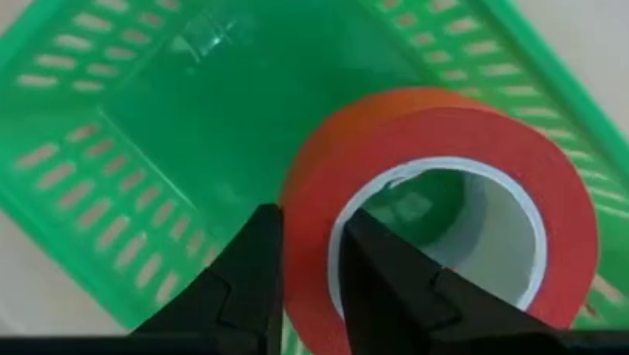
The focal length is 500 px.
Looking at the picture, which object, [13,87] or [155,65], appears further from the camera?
[155,65]

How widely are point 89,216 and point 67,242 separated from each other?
15 mm

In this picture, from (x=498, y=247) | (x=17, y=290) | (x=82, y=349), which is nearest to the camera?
(x=82, y=349)

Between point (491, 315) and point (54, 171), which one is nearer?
point (491, 315)

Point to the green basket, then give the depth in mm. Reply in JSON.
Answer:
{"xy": [164, 103], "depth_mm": 158}

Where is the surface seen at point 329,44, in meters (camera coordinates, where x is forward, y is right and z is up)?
(0.157, 0.004, 0.042)

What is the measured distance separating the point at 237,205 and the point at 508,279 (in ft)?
0.288

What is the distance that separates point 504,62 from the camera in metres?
0.126

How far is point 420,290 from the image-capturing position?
0.071 m

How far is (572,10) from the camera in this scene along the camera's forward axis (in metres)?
0.161

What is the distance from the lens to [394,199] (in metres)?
0.170

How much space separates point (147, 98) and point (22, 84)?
1.77 inches

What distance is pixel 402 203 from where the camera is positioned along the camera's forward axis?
0.561ft

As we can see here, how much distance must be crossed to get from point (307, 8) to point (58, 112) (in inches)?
3.18

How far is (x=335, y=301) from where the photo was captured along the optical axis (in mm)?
101

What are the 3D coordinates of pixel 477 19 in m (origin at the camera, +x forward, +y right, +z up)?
(0.117, 0.037, 0.036)

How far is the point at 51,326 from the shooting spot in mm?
181

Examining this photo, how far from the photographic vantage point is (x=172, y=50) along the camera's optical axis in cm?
15.4
